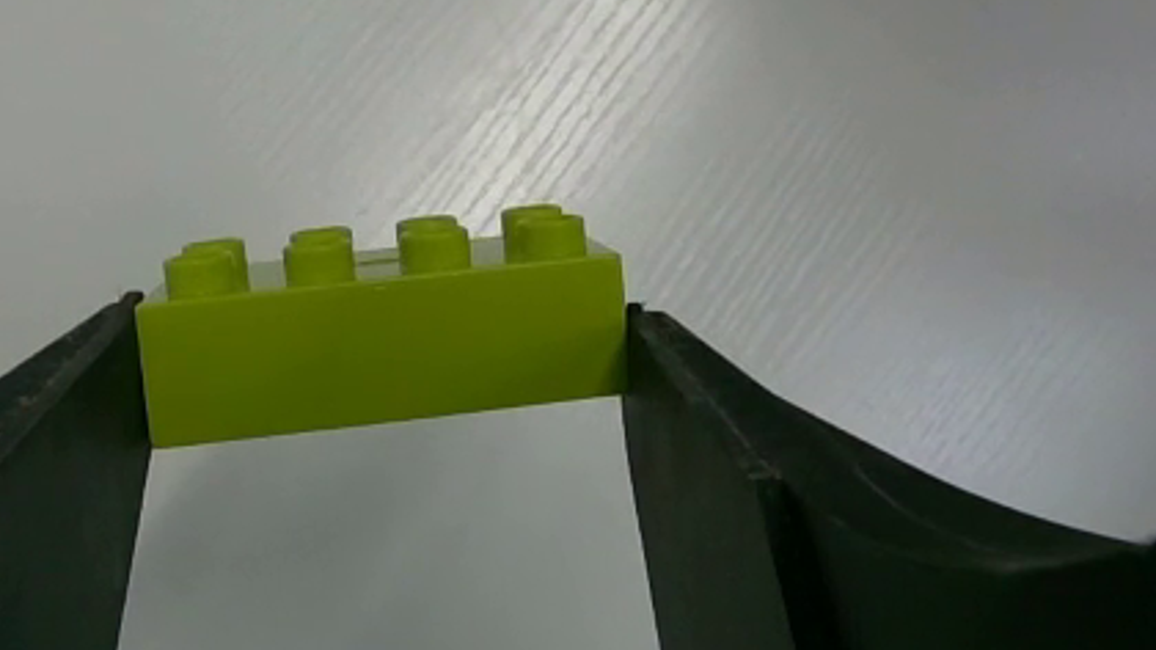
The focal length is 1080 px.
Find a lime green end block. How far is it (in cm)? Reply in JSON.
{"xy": [339, 334], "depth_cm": 13.9}
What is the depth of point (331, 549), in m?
0.307
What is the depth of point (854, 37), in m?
0.329
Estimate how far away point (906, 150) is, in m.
0.325
